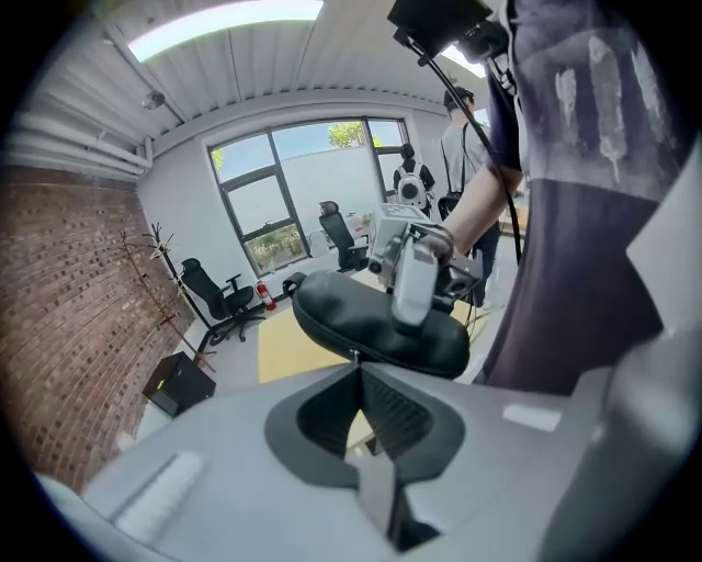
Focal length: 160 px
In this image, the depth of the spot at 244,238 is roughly 2.11m.
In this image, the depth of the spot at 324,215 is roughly 1.69m.
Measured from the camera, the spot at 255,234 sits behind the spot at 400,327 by 2.06m.
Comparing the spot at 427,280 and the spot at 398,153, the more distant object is the spot at 398,153.
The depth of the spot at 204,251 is 1.73m.
